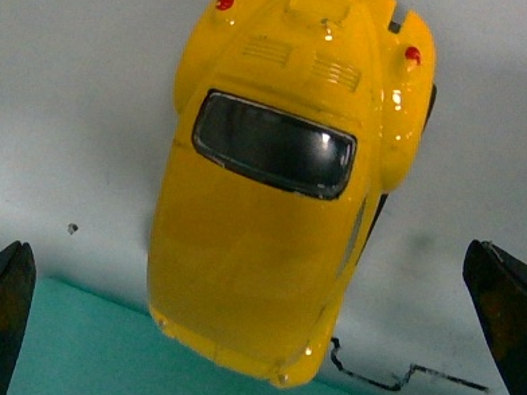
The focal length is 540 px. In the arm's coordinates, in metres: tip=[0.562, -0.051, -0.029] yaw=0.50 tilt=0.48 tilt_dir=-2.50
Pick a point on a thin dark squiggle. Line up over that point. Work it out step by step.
Thin dark squiggle: at (393, 387)
Where the gripper would land: (240, 245)
Offset right in the image ≈ 0.038 m
Offset up in the image ≈ -0.065 m
Image right, in the arm's axes = (cos(yaw), sin(yaw)) = (cos(0.50), sin(0.50)) = (0.878, 0.479)
Image up, in the arm's axes = (-sin(yaw), cos(yaw)) = (-0.479, 0.878)
Move = offset right × image right + offset up × image up = 0.038 × (0.878, 0.479) + (-0.065) × (-0.479, 0.878) = (0.064, -0.039) m
Target = tip + move = (0.562, -0.051) + (0.064, -0.039) = (0.626, -0.090) m
Distance to move = √(0.064² + (-0.039)²) = 0.075 m
Lined up already (within 0.02 m)? 0.075 ≥ 0.02, so no
